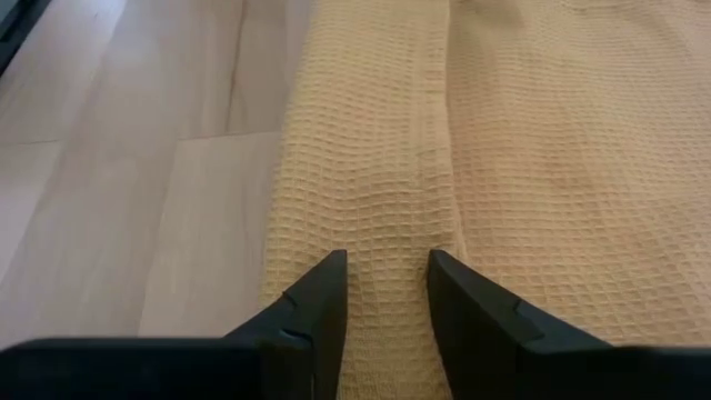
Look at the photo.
(1) Along the viewing direction, how far away is point x=626, y=109?
Solution: approx. 15.2 cm
(2) whether point x=153, y=269 is farther from the viewer than point x=599, y=120
Solution: no
(3) Could you estimate how far point x=338, y=197 is from the camera?
Solution: approx. 11.7 cm
